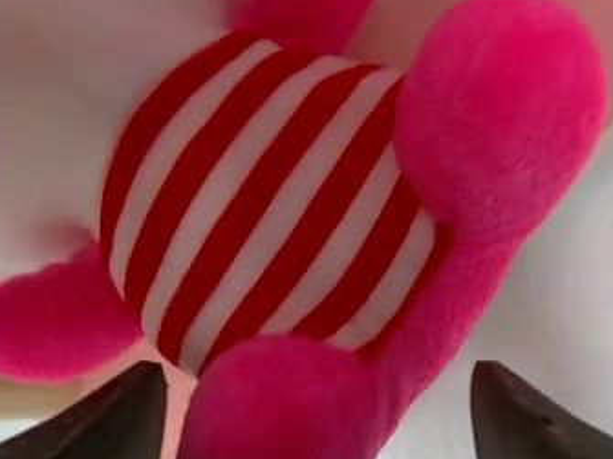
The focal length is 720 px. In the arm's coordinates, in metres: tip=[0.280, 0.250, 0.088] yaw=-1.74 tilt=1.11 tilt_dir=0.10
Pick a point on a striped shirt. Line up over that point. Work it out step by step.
Striped shirt: pixel (260, 213)
Spot straight below the gripper: (433, 383)
Offset right in the picture ≈ 0.000 m
Offset up in the picture ≈ 0.029 m
Picture right, in the arm's axes = (cos(yaw), sin(yaw)) = (cos(-1.74), sin(-1.74)) = (-0.168, -0.986)
Picture up, in the arm's axes = (-sin(yaw), cos(yaw)) = (0.986, -0.168)
Move = offset right * picture right + offset up * picture up = 0.000 * (-0.168, -0.986) + 0.029 * (0.986, -0.168) = (0.029, -0.005) m
New position = tip + move = (0.280, 0.250) + (0.029, -0.005) = (0.309, 0.245) m
Length of the move = sqrt(0.029^2 + (-0.005)^2) = 0.029 m
Lined up before the move (within 0.02 m)? 0.029 >= 0.02, so no
